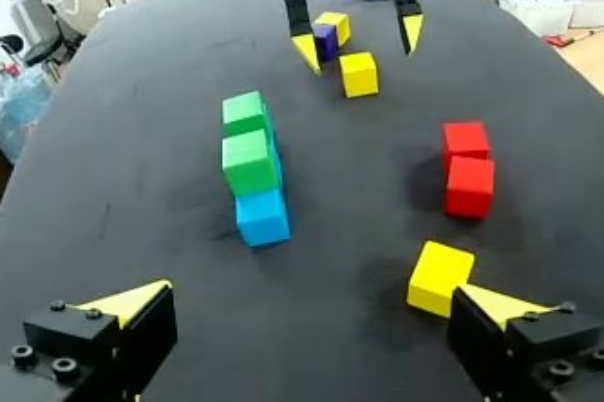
<question>If you cropped rows off the bottom of the photo one at a time, which of the green cube located at (246,154) or the yellow cube located at (443,268) would disappear first?</question>
<answer>the yellow cube</answer>
<question>If a detector's box slid from the purple cube located at (326,33) onto the yellow cube located at (443,268) by mistake, did it slide left or right?</question>
<answer>right</answer>
<question>Scanning the photo from the right edge inward, does the yellow cube located at (443,268) show up later than the purple cube located at (326,33)?</question>
<answer>no</answer>
<question>Pulled directly away from the camera, would the purple cube located at (326,33) lead the way ahead of the yellow cube located at (443,268)?</question>
<answer>yes</answer>
<question>Lowering the maximum range of a depth filter until one of the purple cube located at (326,33) or the yellow cube located at (443,268) is dropped, which goes first?</question>
<answer>the purple cube</answer>
